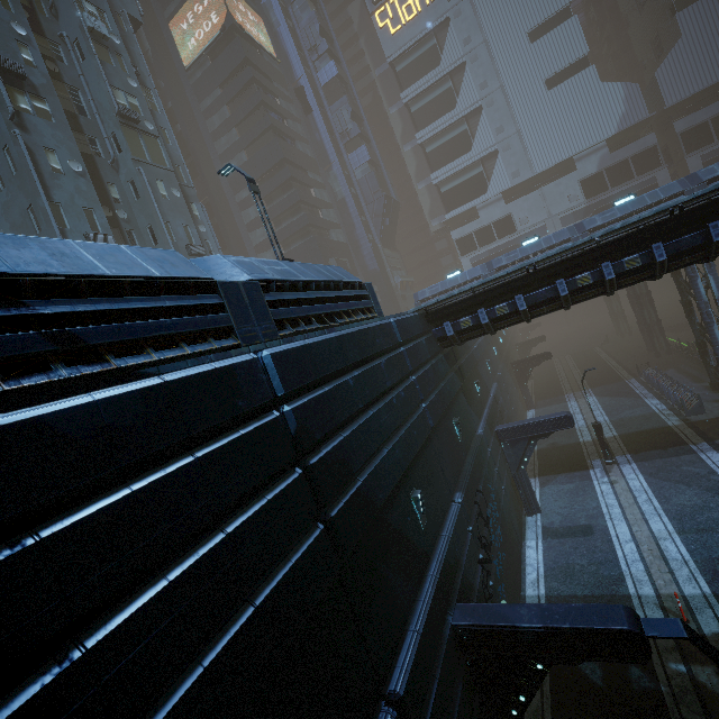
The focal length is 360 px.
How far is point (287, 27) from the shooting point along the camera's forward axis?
4756 cm

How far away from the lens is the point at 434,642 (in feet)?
23.8

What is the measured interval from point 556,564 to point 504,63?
55.3 metres

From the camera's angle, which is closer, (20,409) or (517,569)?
(20,409)

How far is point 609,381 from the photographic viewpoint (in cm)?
3441

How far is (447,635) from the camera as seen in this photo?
782cm

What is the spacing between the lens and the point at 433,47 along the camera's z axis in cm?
4834

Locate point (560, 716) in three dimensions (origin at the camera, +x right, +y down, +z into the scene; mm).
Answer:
(5521, 9821, 9898)

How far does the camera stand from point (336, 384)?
7.14 metres

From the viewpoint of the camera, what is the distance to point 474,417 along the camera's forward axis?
16.8m

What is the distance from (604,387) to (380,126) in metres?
59.4

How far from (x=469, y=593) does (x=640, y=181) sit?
168 ft

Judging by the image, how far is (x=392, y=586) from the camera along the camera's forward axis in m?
6.99

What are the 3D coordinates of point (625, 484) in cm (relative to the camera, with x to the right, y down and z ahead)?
(1366, 644, 1848)

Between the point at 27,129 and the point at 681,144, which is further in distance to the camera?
the point at 681,144

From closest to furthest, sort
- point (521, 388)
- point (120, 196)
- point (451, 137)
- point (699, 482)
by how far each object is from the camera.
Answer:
point (699, 482)
point (120, 196)
point (521, 388)
point (451, 137)

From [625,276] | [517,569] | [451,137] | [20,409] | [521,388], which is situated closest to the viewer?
[20,409]

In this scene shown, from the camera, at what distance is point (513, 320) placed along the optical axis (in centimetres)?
1323

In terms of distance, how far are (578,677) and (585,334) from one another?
6169 cm

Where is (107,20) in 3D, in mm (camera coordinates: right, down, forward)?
(-16761, -22509, 23891)

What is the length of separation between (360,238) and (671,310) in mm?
48432

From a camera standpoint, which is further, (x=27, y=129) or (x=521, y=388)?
(x=521, y=388)

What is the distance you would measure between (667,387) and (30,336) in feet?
111
